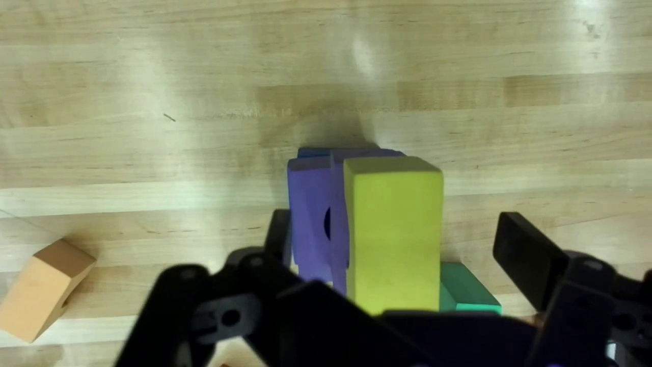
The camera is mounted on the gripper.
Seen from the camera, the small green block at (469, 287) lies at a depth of 0.310 m.
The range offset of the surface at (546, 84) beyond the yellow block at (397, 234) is 0.166 m.
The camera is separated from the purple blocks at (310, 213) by 0.224 m.
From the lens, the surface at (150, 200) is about 0.334 m away.
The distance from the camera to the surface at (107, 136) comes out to 0.319 m.
